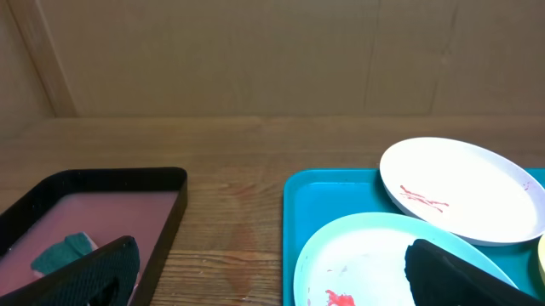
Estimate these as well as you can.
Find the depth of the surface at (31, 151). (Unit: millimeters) Close to 504 mm.
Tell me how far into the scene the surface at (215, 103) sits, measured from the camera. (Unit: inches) About 24.2 in from the camera.
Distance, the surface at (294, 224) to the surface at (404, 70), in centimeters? The distance is about 42.2 cm.
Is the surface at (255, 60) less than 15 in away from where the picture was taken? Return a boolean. False
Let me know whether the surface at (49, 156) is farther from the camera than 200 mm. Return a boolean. True
